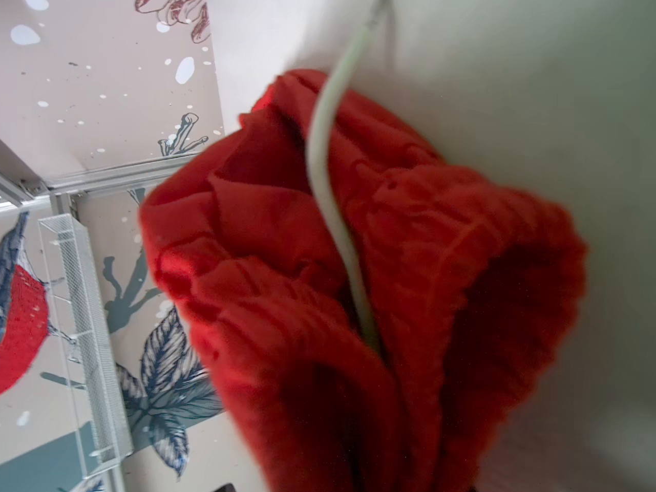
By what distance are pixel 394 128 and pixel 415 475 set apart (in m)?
0.082

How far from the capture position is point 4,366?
76.2 centimetres

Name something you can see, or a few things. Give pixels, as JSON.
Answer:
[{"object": "white drawstring", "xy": [319, 154]}, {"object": "red cloth", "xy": [364, 262]}]

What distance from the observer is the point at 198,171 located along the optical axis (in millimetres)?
113

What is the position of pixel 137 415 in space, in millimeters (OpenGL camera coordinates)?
(-381, -326, -771)

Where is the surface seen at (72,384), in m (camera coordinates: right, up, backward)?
(-0.501, -0.259, -0.771)

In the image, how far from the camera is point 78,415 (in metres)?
0.758

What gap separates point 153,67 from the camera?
2.105 feet

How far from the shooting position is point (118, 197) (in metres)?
0.876

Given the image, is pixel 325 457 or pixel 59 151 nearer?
pixel 325 457

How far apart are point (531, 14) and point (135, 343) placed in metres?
0.898

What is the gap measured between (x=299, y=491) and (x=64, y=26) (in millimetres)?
685

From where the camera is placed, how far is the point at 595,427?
7.0 cm

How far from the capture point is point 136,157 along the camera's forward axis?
2.784 feet

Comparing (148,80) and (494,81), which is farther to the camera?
(148,80)

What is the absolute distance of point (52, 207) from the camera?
2.703 ft

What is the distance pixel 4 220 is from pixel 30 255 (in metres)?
0.086

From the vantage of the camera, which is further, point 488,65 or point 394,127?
point 394,127
